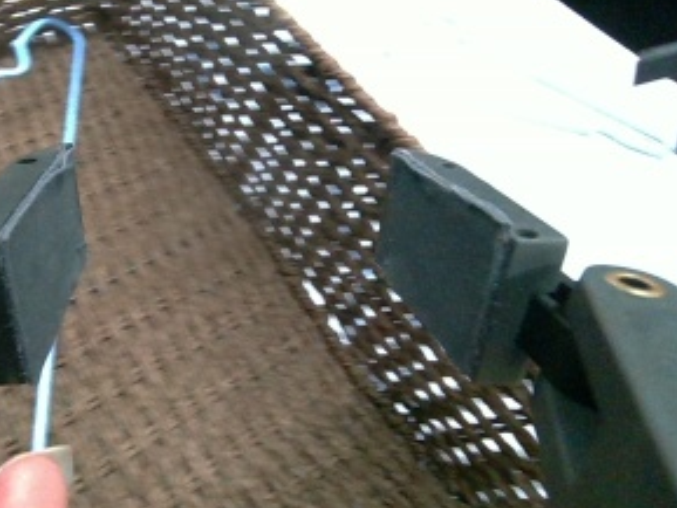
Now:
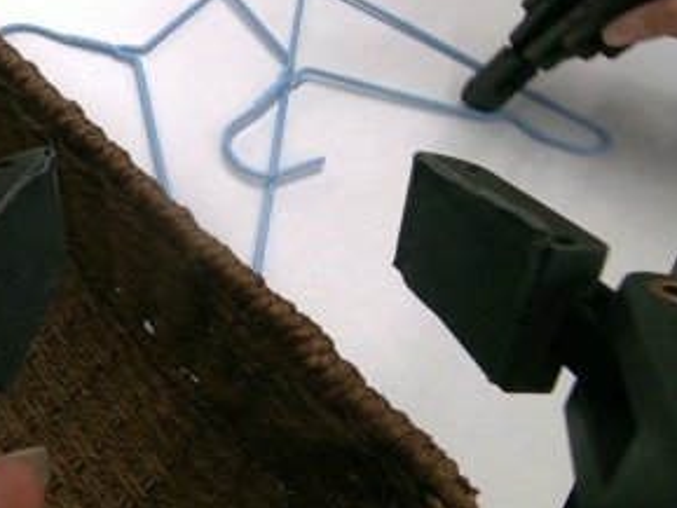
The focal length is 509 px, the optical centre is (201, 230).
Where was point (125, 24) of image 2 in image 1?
hidden
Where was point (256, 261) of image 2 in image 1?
hidden
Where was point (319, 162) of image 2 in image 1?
hidden
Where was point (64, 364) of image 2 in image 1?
[261, 339]
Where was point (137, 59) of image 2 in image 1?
hidden
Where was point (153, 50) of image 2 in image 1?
hidden
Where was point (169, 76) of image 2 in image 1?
hidden
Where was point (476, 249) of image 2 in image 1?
on the gripper
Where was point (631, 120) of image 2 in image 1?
out of view
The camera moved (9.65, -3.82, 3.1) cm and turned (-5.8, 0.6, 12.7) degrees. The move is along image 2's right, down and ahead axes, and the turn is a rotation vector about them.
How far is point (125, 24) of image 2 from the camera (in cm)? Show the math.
Same point in image 1: hidden, so can't triangulate
Depth by eye ≈ 35.0 cm
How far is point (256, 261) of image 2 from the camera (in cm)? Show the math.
Same point in image 1: hidden, so can't triangulate
Depth by eye ≈ 26.8 cm
